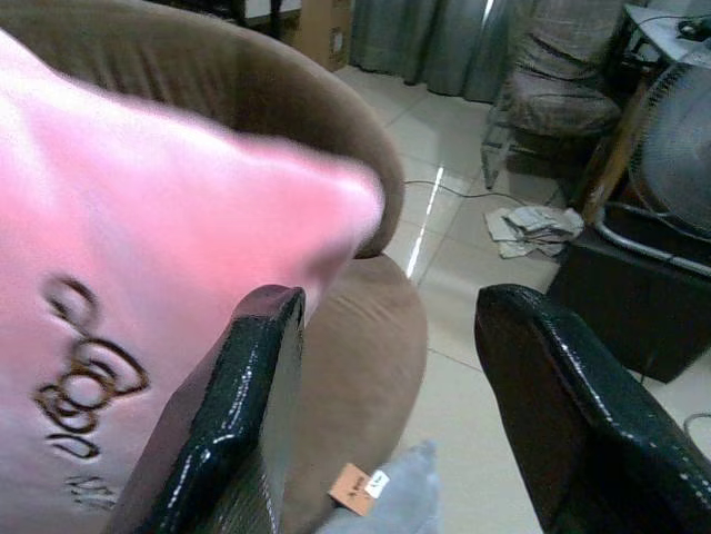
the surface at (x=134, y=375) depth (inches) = 6
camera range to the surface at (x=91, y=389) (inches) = 6
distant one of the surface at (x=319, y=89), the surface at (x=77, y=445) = surface at (x=319, y=89)
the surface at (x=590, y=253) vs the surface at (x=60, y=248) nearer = surface at (x=60, y=248)
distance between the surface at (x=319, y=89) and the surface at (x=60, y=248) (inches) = 27
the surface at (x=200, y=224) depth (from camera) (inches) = 5
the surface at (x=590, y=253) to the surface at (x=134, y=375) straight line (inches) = 44
